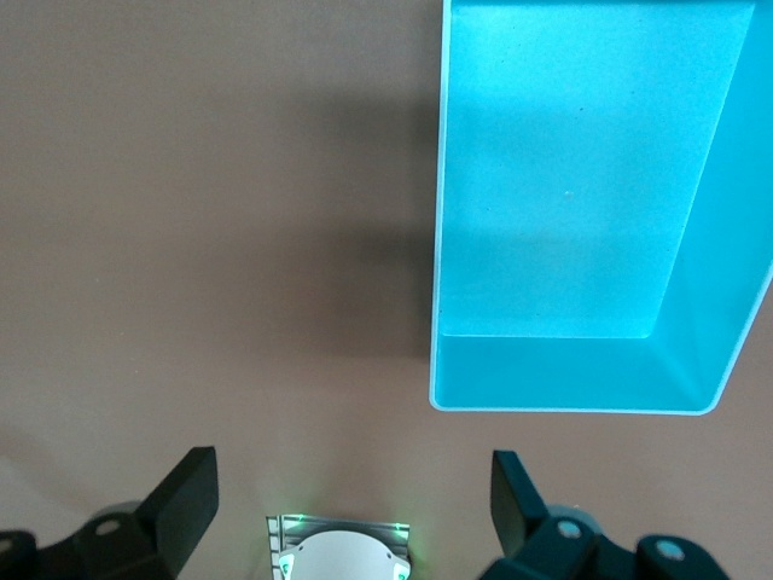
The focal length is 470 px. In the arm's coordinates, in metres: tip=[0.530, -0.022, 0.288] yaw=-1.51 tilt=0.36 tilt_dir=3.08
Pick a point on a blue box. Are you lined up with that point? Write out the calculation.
Blue box: at (605, 242)
Where the gripper would land: (387, 211)
Offset right in the image ≈ 0.202 m
Offset up in the image ≈ -0.030 m
Image right, in the arm's axes = (cos(yaw), sin(yaw)) = (cos(-1.51), sin(-1.51)) = (0.061, -0.998)
Image up, in the arm's axes = (-sin(yaw), cos(yaw)) = (0.998, 0.061)
Move = offset right × image right + offset up × image up = 0.202 × (0.061, -0.998) + (-0.030) × (0.998, 0.061) = (-0.018, -0.203) m
New position = tip + move = (0.530, -0.022) + (-0.018, -0.203) = (0.512, -0.225) m
Length of the move = √((-0.018)² + (-0.203)²) = 0.204 m
Lined up (within 0.02 m)? 0.204 ≥ 0.02, so no
